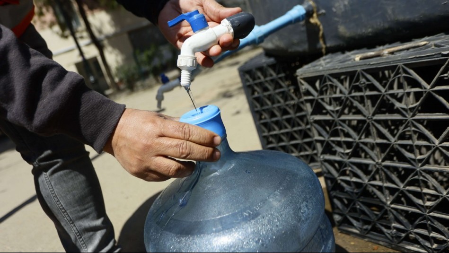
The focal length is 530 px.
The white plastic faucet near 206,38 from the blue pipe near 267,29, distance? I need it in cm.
28.7
